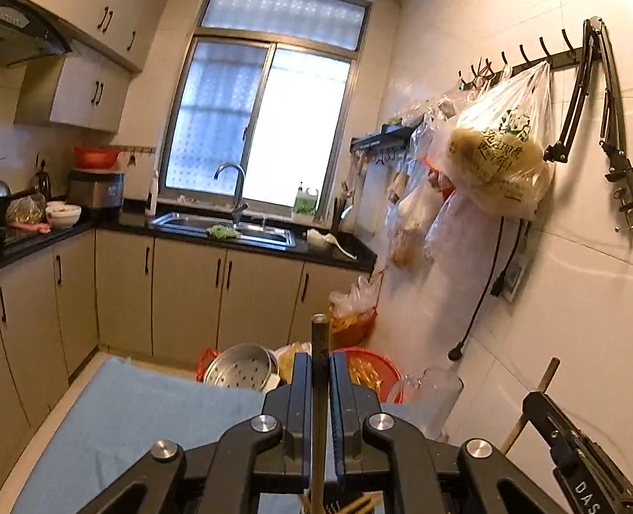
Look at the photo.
Query: Tell me which of pixel (239, 36) and pixel (505, 184) is more distant from the lens.
Result: Pixel (239, 36).
Query: What's the depth to pixel (415, 238) (cm)? Round it. Say it as you would aloud.
Result: One hundred six centimetres.
Query: How far from the camera would you say pixel (324, 108) is (cm)? Round it. Say it as you would aloud.
Result: One hundred ninety-three centimetres.
Query: What's the depth to pixel (440, 131) (cm)? Round it. Say it as you would aloud.
Result: Fifty-nine centimetres.
Query: Does pixel (511, 163) lie farther from the camera than pixel (343, 45)?
Result: No.
